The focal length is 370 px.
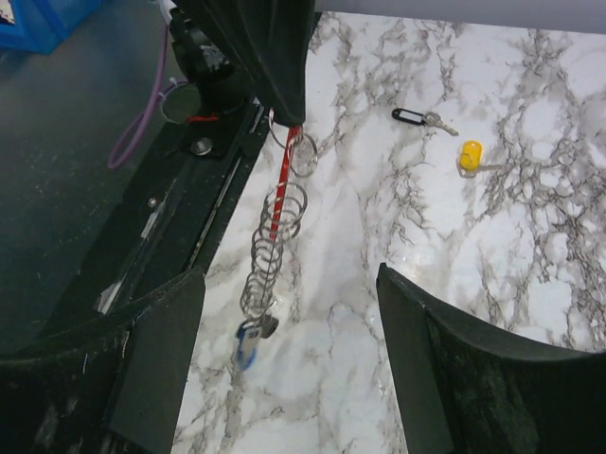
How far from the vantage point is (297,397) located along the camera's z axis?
35.2cm

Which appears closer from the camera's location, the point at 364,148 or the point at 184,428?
the point at 184,428

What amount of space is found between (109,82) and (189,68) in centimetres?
24.5

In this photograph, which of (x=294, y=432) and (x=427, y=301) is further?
(x=294, y=432)

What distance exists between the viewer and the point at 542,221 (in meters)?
0.41

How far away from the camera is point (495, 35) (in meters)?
0.57

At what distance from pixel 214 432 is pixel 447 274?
28.0cm

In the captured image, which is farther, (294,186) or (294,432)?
(294,186)

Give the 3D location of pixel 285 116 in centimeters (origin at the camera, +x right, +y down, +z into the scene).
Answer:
(-1.0, -5.5, 18.1)

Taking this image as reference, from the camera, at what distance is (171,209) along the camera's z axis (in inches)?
18.47

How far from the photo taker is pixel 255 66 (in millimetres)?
168

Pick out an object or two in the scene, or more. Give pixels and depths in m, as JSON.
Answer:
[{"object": "blue-tagged key", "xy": [248, 345], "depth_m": 0.380}]

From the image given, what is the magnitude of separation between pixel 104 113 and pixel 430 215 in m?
0.50

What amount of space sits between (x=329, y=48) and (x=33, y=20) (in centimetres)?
48.8

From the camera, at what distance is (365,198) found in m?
0.45

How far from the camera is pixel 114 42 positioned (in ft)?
2.14

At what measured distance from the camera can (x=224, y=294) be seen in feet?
1.34

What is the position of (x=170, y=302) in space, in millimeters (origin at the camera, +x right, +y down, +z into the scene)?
(-42, 23, 115)
